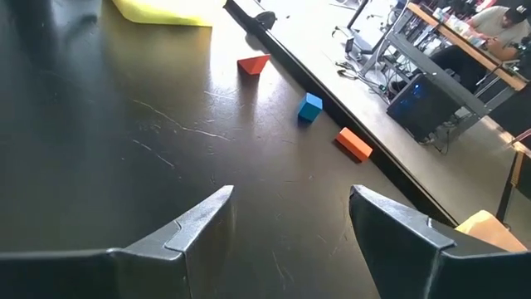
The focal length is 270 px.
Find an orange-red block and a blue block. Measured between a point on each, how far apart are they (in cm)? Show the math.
Orange-red block: pixel (347, 138), depth ≈ 44.4 cm
Blue block: pixel (310, 108), depth ≈ 44.2 cm
Gap across the image ≈ 7.8 cm
Depth gap = 44.4 − 44.2 = 0.2 cm
Total distance = √(gap across the image² + depth gap²) = √(7.8² + 0.2²) = 7.8 cm
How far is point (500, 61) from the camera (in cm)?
235.2
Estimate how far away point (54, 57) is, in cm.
31.1
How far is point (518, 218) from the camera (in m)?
2.60
